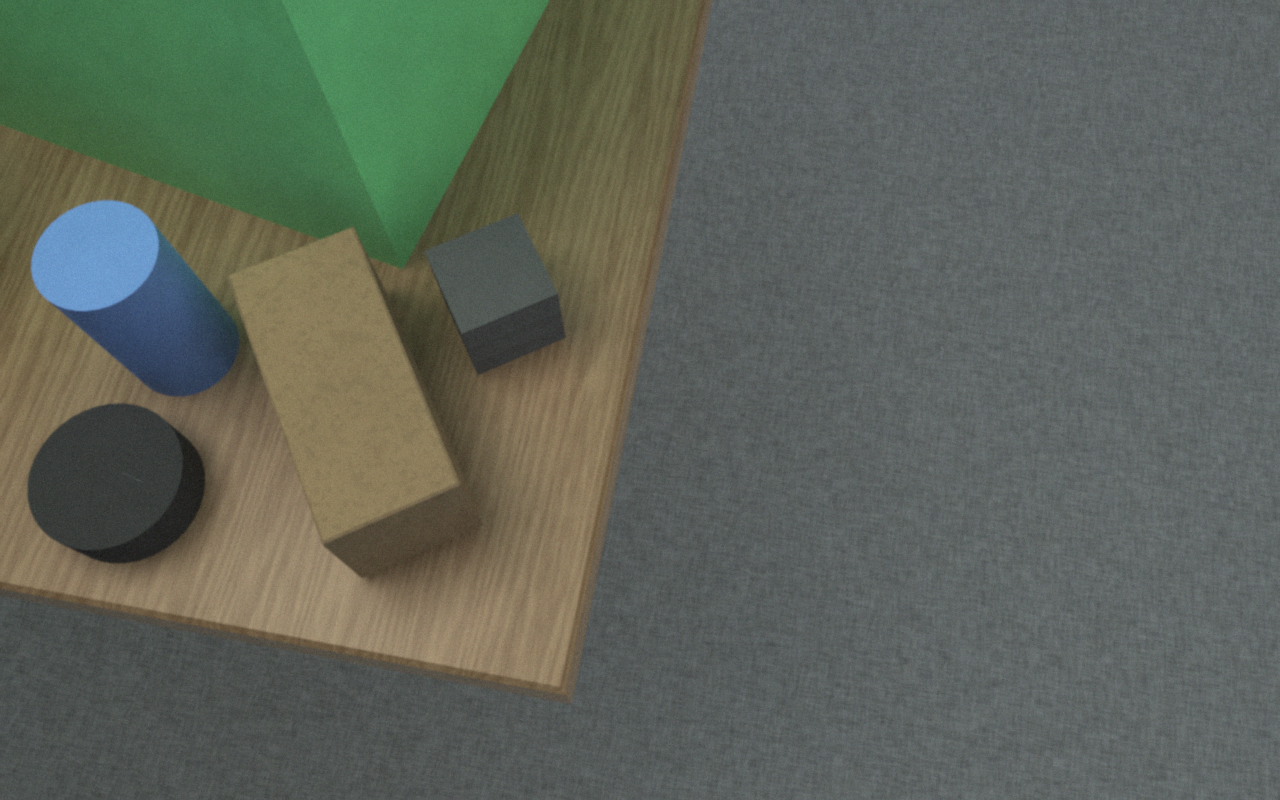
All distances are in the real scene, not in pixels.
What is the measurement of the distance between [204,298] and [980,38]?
1.101m

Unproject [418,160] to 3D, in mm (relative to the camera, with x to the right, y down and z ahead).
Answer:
(-76, -82, 362)

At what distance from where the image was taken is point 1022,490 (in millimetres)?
1024

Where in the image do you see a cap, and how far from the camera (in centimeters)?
[116,483], 33.4 centimeters

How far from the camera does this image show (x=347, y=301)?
0.327 meters

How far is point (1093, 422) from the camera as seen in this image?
1.049 m

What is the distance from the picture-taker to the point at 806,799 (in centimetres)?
92.3

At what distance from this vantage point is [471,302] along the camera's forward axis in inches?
13.36

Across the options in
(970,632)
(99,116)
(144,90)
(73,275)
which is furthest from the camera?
(970,632)

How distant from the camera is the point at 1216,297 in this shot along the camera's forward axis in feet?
3.604

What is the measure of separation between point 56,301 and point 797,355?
2.761ft

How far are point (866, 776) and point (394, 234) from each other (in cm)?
74.0

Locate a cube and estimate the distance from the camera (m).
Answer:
(497, 293), 0.340 m

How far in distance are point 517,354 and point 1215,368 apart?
93.9 cm

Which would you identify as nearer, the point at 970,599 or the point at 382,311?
the point at 382,311

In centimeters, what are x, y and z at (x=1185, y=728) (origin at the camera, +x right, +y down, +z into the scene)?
(48.3, 29.1, 94.1)

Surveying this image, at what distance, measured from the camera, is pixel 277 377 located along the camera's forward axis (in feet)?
1.042

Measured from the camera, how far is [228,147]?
346 mm

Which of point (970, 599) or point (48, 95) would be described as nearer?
point (48, 95)
